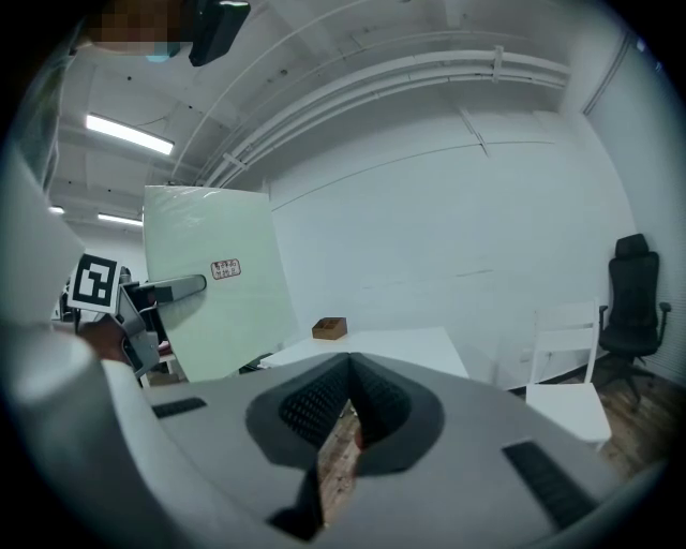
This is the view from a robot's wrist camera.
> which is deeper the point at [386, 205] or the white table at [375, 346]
the point at [386, 205]
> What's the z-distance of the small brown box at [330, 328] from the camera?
105.2cm
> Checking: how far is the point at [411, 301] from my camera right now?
117.2cm
